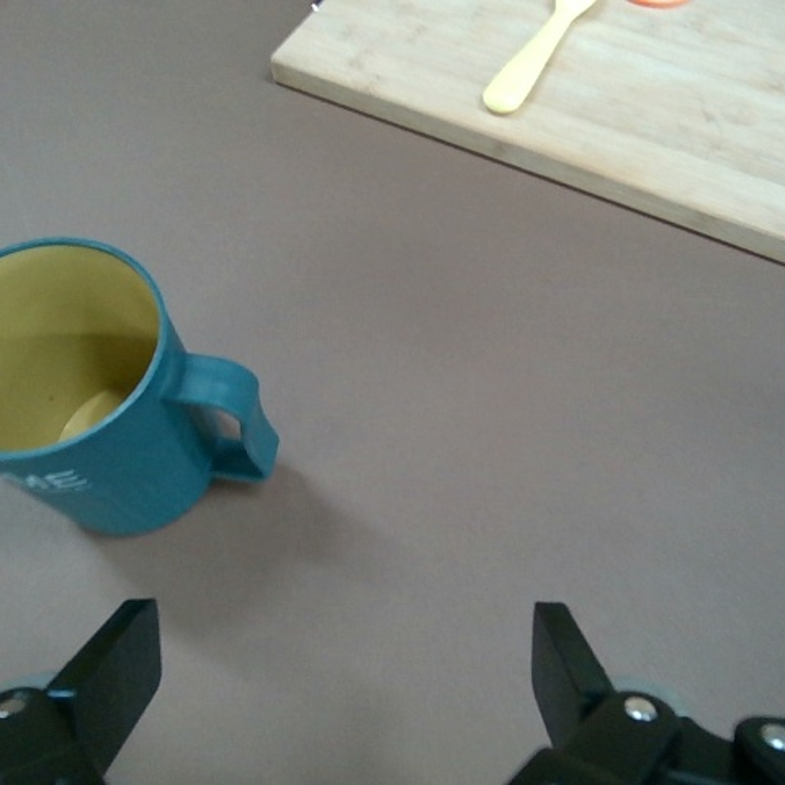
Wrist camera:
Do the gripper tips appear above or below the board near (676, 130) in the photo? Below
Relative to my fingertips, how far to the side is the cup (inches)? Left 5 in
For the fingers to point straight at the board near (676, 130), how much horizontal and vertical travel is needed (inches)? Right 7 in, up 8 in
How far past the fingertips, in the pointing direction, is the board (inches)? 8 in
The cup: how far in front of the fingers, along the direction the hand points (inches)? 4 in
